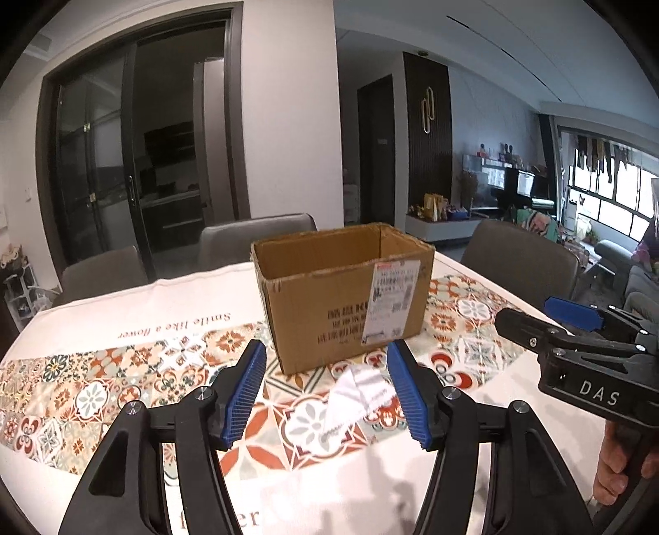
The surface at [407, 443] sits 225 millimeters from the camera.
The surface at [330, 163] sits 1415 millimeters from the camera.
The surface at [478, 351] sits 339 millimeters from the camera.
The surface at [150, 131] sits 2310 millimeters from the camera.
